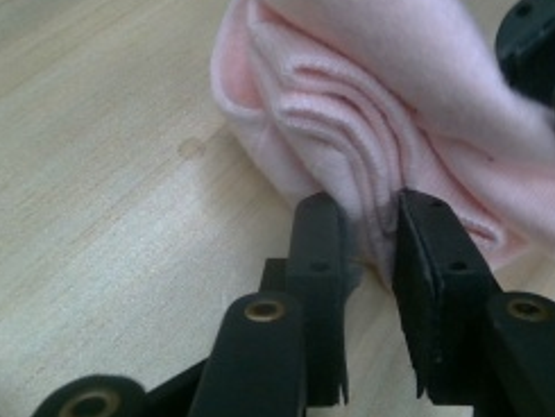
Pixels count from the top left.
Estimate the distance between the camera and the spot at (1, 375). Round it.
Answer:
Around 9 cm.
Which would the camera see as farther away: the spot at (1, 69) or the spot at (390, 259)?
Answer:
The spot at (1, 69) lies farther out.
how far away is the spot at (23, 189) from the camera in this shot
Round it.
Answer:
It's 11 cm away.
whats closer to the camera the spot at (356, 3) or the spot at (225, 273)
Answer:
It's the spot at (356, 3).
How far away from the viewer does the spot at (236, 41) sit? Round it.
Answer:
Close to 9 cm.
